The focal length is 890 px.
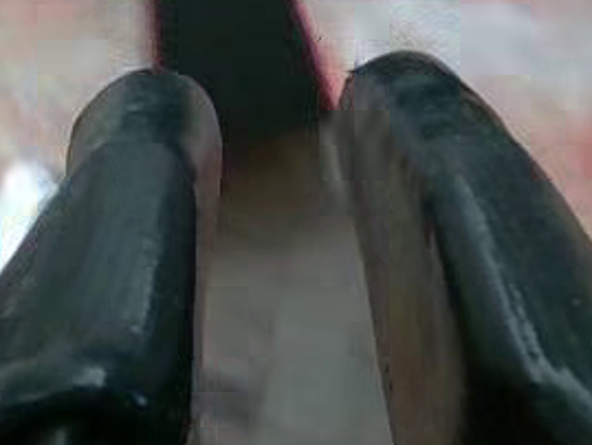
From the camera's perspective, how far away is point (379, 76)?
3.82 inches

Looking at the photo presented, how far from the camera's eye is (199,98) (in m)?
0.095

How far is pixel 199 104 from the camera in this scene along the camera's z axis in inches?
3.65

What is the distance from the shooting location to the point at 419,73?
0.095 metres

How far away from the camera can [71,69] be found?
1.464ft

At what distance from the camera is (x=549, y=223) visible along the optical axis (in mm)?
72

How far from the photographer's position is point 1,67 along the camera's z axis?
1.523 ft
